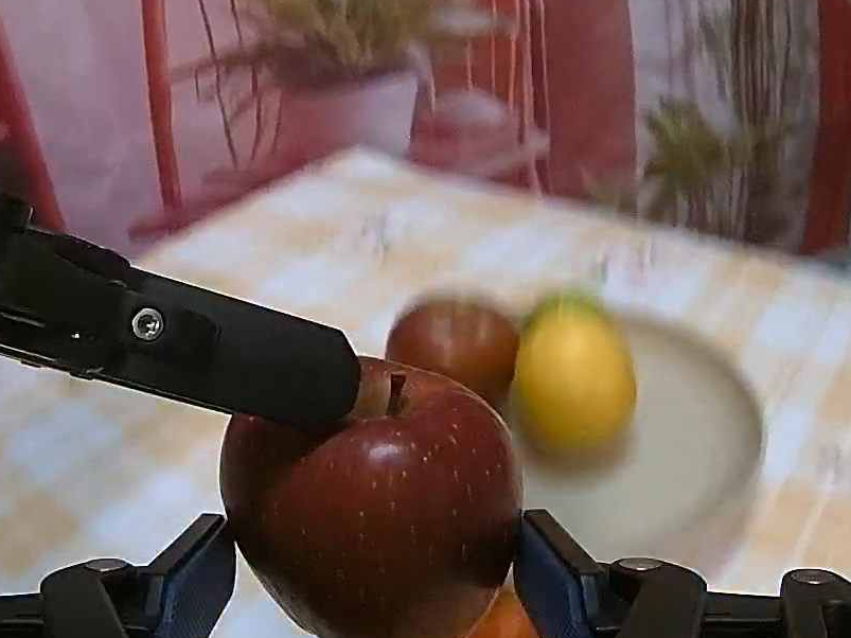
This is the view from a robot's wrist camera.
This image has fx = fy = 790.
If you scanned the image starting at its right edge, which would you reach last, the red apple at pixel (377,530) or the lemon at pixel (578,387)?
The red apple
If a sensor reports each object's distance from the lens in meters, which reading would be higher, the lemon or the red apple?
The lemon
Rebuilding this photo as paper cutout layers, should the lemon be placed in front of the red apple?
No
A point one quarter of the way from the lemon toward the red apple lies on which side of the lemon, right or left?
Left
